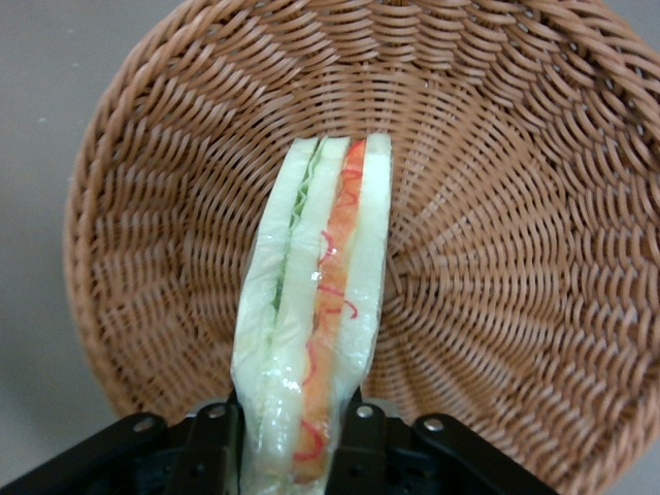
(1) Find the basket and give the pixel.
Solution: <495, 206>
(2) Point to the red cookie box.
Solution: Not in view.
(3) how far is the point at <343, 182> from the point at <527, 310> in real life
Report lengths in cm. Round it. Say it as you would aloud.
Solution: Thirteen centimetres.
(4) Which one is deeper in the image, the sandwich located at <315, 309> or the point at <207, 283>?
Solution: The point at <207, 283>.
